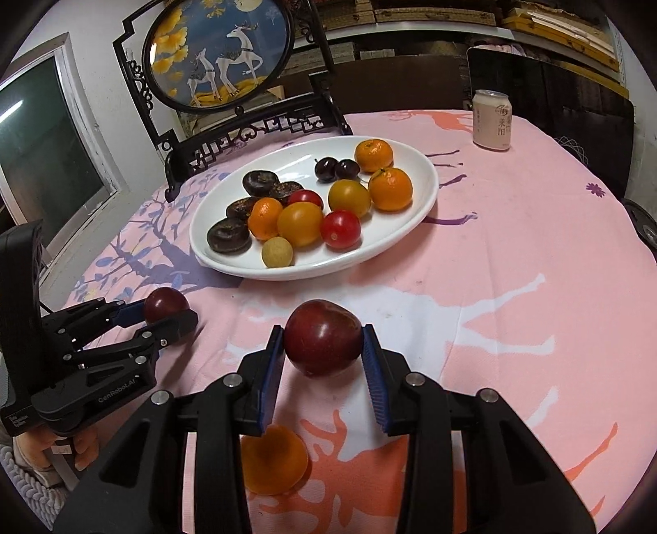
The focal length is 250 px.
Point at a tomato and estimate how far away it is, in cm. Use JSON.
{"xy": [341, 226], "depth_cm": 18.2}
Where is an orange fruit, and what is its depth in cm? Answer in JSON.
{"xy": [373, 154], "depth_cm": 25.8}
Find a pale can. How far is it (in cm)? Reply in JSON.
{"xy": [491, 106], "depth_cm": 24.3}
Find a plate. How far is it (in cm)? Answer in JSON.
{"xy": [292, 162], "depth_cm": 33.1}
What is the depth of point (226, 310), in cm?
19.2
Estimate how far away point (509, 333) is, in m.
0.121
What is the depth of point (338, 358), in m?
0.111
